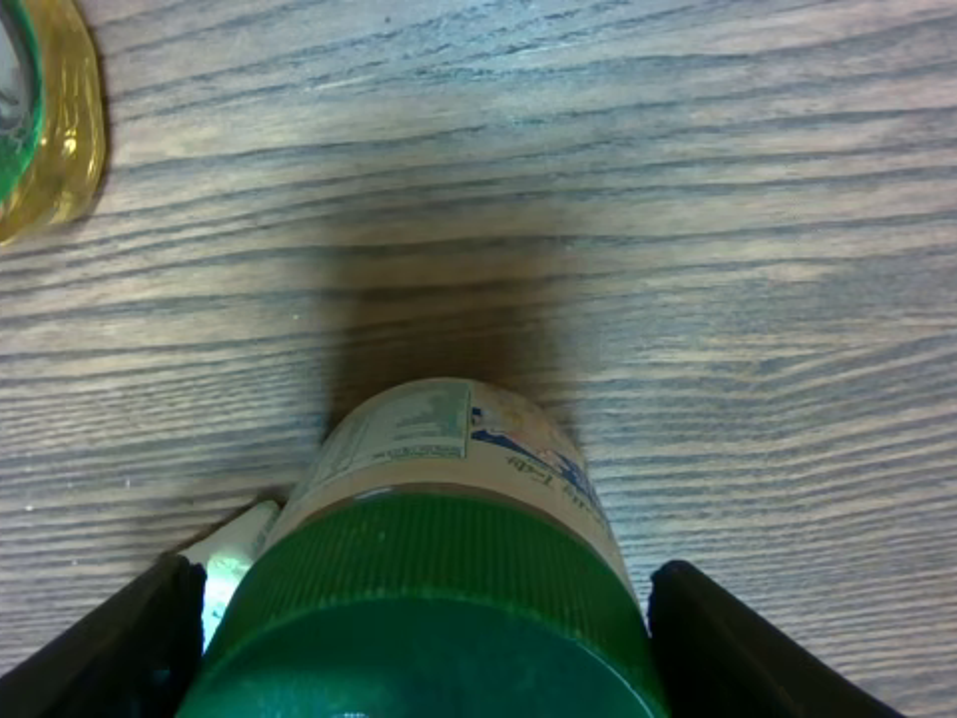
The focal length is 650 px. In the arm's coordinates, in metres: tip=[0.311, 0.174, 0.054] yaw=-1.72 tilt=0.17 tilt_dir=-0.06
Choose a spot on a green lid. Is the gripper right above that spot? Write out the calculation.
Green lid: at (429, 607)
Where the gripper would land: (448, 435)
Error right in the image ~ -0.001 m
Error up in the image ~ 0.014 m (as if seen from straight overhead; perspective puts the point's pixel below the landing spot)
Image right, in the arm's axes = (cos(yaw), sin(yaw)) = (cos(-1.72), sin(-1.72)) = (-0.149, -0.989)
Image up, in the arm's axes = (-sin(yaw), cos(yaw)) = (0.989, -0.149)
Move = error right * image right + error up * image up = -0.001 * (-0.149, -0.989) + 0.014 * (0.989, -0.149) = (0.014, -0.001) m
Goal = tip + move = (0.311, 0.174) + (0.014, -0.001) = (0.325, 0.173) m
Length of the move = sqrt(0.014**2 + (-0.001)**2) = 0.014 m
Lined up (within 0.02 m)? 0.014 < 0.02, so yes
